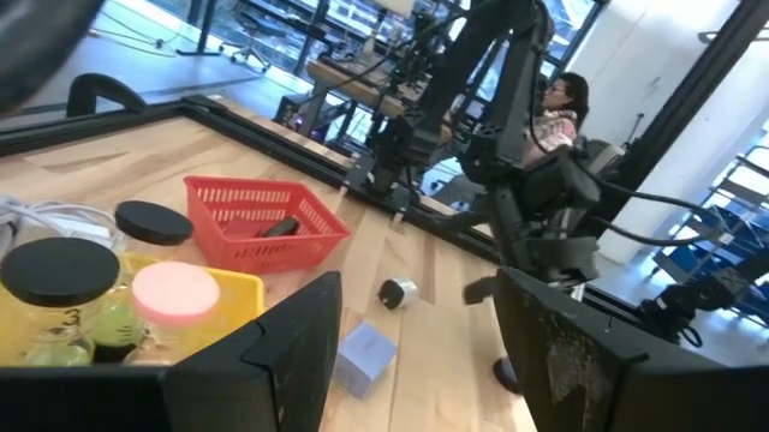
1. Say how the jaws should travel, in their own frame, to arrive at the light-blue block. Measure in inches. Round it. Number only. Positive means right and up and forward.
-1, -7, 7
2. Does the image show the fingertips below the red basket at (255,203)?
yes
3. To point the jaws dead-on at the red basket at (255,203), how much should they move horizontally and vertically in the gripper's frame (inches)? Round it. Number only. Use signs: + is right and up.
-7, -3
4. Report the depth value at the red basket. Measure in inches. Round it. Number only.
18
